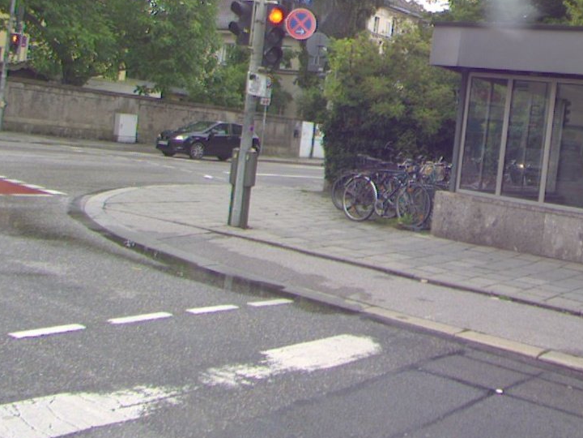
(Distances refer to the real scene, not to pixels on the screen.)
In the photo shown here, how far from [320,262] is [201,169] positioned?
14.9 m

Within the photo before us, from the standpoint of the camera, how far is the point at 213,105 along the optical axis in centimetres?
3675

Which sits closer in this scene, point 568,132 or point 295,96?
point 568,132

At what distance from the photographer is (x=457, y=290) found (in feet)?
27.5

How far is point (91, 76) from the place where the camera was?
3447 centimetres

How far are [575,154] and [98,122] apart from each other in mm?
22552

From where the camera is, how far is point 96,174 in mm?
18448

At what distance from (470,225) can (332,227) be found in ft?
6.83

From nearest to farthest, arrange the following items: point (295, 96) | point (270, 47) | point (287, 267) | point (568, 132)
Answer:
point (287, 267)
point (270, 47)
point (568, 132)
point (295, 96)

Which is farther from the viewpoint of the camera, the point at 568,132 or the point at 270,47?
the point at 568,132

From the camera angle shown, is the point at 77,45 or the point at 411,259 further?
the point at 77,45

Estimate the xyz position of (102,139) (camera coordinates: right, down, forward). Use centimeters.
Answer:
(-714, -303, 3300)

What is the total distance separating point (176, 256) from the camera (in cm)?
919

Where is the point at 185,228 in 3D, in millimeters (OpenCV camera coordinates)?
(-1347, 101, 11059)

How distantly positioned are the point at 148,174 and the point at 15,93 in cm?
1269

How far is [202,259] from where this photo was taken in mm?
9179

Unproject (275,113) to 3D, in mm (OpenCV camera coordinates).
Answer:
(-674, -4868, 39312)

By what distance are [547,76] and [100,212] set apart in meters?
6.70

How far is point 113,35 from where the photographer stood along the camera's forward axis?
31.3 m

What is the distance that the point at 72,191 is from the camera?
14.5 metres

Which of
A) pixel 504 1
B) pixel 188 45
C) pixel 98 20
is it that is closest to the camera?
pixel 504 1

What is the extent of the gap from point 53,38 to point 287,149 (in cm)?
1299

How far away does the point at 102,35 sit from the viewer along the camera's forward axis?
103ft
